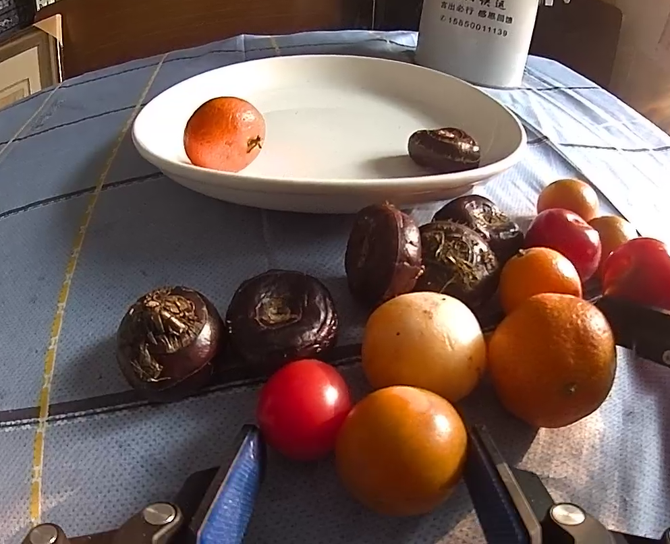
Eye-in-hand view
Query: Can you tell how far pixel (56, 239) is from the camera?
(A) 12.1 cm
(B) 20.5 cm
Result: B
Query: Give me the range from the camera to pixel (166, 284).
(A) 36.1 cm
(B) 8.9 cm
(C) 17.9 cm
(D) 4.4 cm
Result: C
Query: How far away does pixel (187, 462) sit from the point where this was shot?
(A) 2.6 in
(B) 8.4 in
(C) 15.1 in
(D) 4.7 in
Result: D
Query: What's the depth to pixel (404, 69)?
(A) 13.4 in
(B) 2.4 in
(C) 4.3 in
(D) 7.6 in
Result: A
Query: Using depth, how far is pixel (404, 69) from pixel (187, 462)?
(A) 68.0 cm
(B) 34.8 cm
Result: B
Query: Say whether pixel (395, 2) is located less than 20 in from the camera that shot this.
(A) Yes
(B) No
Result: B
